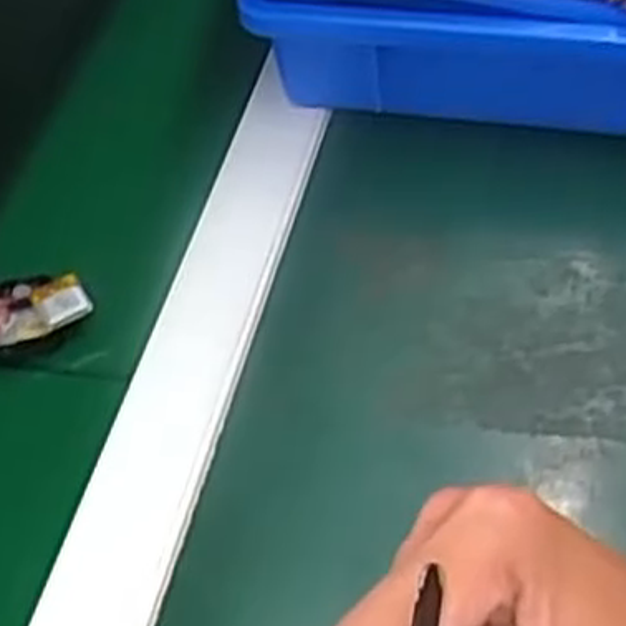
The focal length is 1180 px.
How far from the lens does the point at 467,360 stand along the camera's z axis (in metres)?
0.462

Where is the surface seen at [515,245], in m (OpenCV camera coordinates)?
(0.087, -0.029, 0.502)

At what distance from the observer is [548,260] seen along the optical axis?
0.494 m

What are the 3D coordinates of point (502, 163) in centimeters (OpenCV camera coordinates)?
(8.7, -6.9, 53.5)

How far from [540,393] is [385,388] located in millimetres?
60

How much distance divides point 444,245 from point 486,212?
0.030m

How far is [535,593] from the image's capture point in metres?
0.285

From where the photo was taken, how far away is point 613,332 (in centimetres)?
46.3

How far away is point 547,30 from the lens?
1.627ft

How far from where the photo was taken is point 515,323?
47.1 centimetres

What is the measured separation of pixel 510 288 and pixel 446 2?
0.124 m

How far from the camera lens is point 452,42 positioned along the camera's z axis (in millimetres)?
505

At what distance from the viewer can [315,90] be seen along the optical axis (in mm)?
559

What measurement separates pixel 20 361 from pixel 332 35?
190mm

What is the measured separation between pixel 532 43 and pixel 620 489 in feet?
0.650

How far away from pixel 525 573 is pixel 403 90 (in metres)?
0.299

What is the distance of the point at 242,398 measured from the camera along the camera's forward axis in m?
0.458

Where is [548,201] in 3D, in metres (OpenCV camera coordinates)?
(0.105, -0.050, 0.520)
